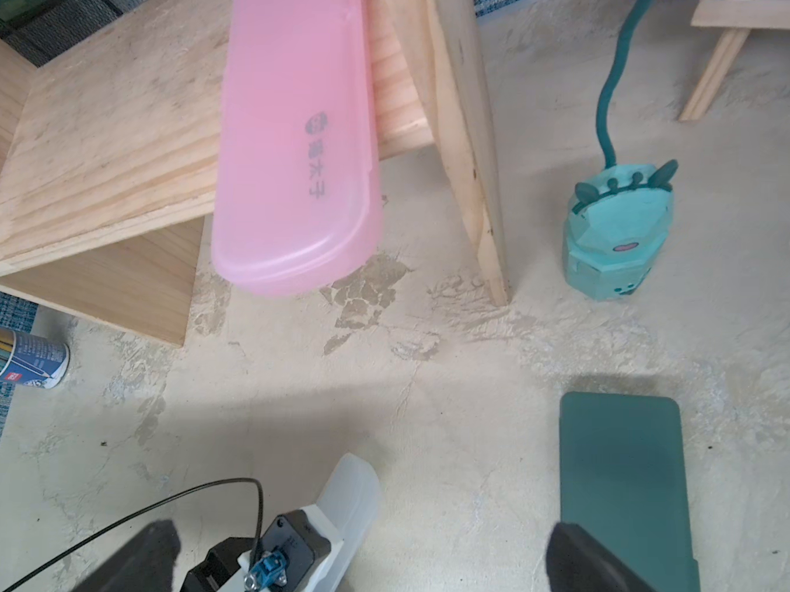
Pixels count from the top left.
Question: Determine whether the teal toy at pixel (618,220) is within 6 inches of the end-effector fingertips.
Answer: Nope

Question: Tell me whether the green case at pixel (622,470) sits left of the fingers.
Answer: Nope

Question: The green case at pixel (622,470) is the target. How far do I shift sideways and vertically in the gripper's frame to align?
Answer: Right: 6.7 inches; down: 4.3 inches

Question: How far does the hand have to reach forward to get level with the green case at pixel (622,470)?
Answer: 5.2 inches

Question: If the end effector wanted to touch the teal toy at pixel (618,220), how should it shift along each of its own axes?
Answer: Right: 6.1 inches; up: 1.4 inches; forward: 7.1 inches

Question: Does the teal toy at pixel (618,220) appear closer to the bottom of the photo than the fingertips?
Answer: Nope

